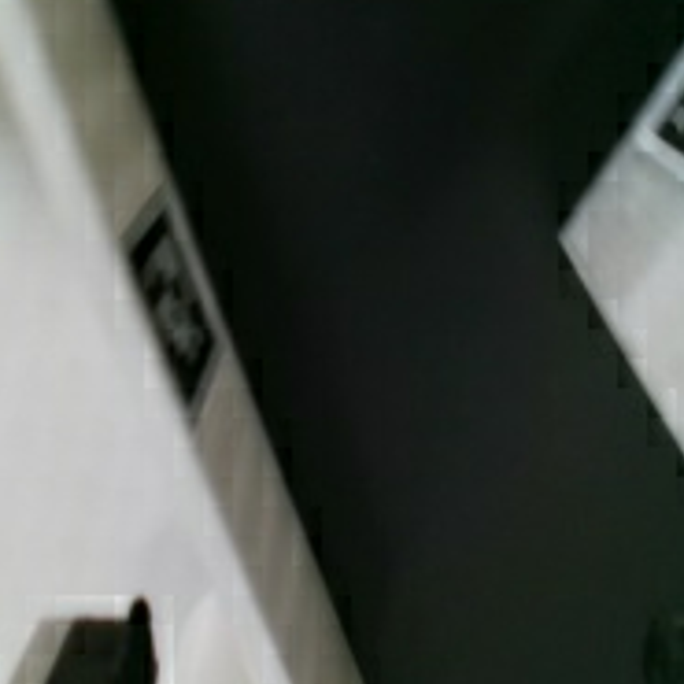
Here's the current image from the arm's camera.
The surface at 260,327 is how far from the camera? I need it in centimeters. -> Around 13.9 centimeters.
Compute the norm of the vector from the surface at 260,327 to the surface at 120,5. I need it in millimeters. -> Somewhere around 49 millimeters.
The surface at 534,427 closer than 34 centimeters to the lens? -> yep
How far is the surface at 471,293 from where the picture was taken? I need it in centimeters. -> It's 13.6 centimeters away.
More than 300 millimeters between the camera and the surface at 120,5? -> nope
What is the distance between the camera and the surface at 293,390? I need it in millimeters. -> It's 142 millimeters away.
